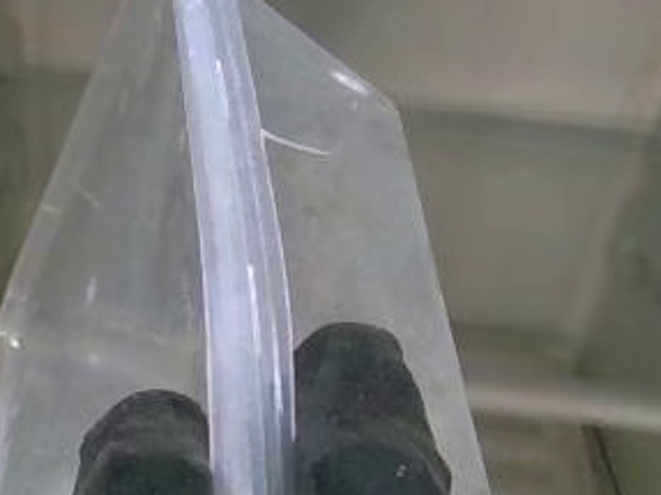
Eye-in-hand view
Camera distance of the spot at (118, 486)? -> 6.7 cm.
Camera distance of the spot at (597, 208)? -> 56.2 cm.
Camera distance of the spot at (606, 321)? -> 57.9 cm.
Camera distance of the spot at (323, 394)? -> 8.5 cm.
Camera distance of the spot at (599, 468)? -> 52.1 cm.
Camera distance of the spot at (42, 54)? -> 51.6 cm.
